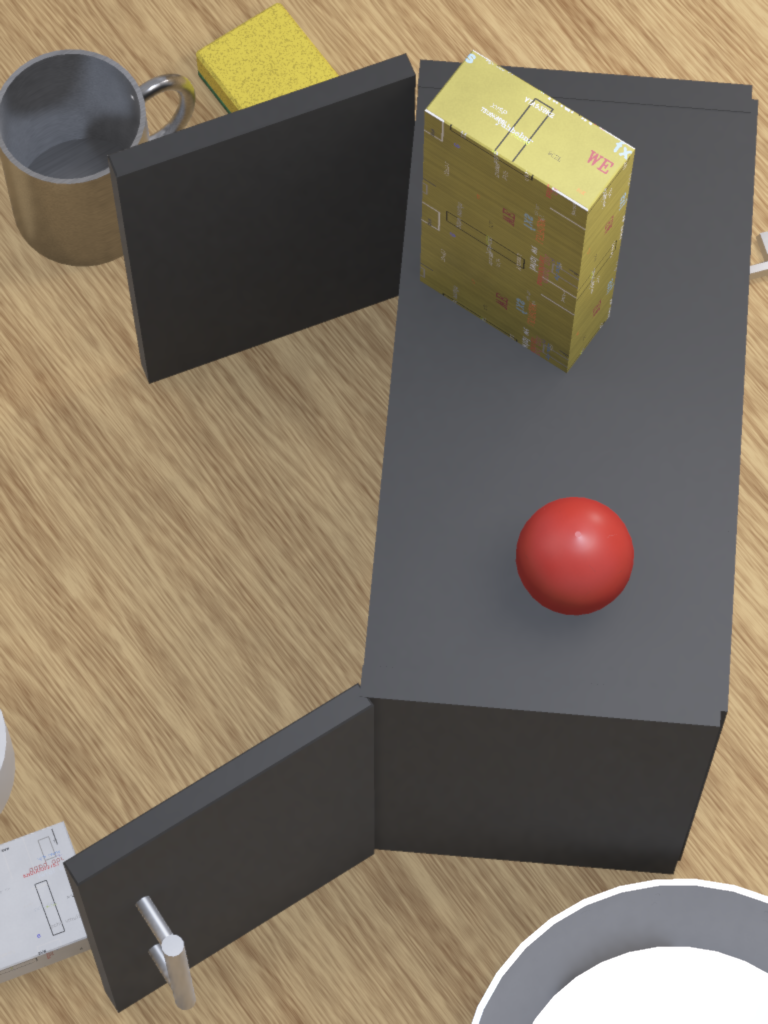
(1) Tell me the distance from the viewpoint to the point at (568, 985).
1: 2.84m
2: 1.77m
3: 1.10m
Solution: 2: 1.77m
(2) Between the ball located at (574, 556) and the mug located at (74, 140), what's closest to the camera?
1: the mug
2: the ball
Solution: 2: the ball
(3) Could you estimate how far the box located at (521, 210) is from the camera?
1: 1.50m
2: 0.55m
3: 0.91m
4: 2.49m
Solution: 1: 1.50m
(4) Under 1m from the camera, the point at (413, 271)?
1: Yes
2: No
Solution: 2: No
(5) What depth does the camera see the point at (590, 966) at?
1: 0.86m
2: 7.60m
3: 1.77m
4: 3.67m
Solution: 3: 1.77m
